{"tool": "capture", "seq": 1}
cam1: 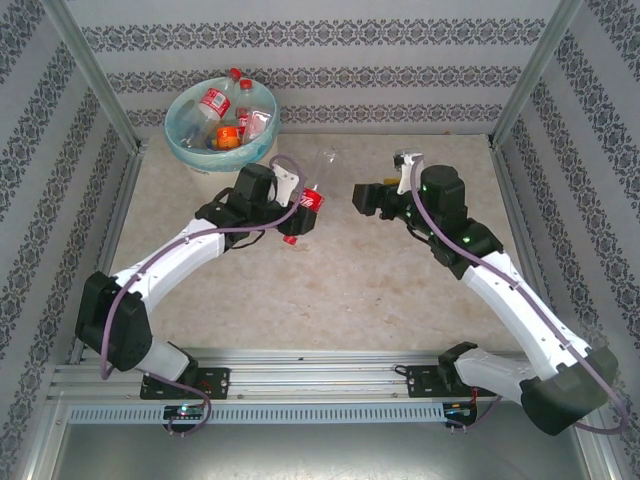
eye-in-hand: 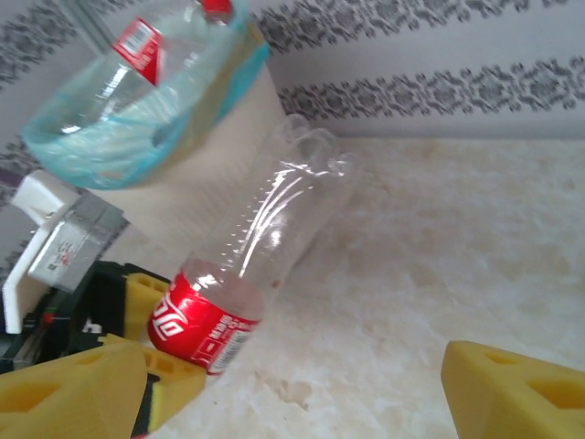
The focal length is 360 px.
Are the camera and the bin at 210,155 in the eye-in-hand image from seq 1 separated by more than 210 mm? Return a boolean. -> true
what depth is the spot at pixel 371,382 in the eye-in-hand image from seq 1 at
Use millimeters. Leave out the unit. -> 374
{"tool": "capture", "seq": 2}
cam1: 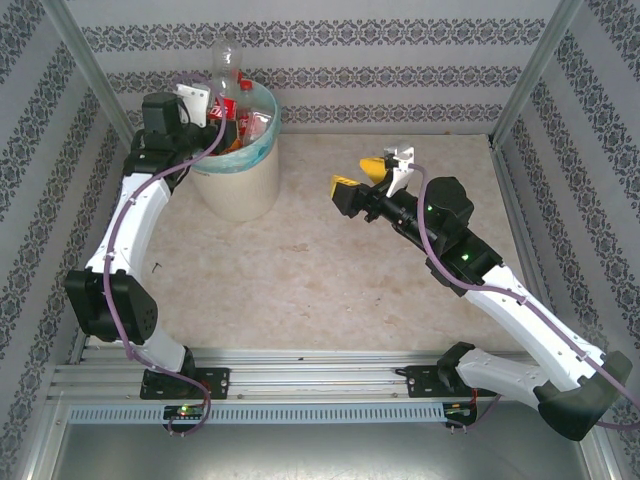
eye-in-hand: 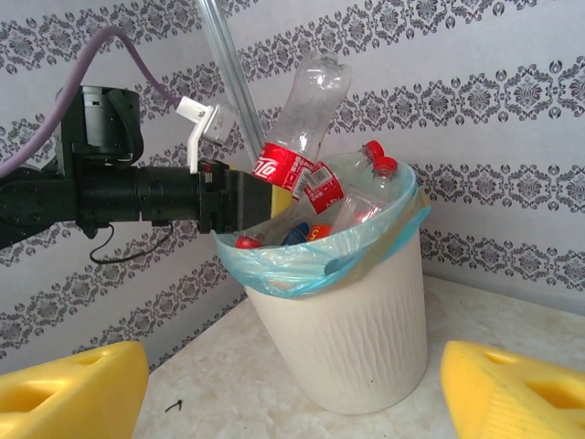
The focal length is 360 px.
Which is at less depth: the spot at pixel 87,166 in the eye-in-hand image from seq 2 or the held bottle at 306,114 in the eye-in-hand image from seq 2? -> spot at pixel 87,166 in the eye-in-hand image from seq 2
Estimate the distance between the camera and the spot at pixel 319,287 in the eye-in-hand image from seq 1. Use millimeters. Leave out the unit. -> 473
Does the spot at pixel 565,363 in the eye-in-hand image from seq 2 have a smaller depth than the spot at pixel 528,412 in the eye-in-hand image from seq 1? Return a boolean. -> false
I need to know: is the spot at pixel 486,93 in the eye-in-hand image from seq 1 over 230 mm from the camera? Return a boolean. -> true
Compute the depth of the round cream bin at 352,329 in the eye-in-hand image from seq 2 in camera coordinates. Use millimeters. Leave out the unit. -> 424
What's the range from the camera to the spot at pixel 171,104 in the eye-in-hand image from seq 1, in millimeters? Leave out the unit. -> 299
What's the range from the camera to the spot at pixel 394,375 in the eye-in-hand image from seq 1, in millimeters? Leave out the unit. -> 370
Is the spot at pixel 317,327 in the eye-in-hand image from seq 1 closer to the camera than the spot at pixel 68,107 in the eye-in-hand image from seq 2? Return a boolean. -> false
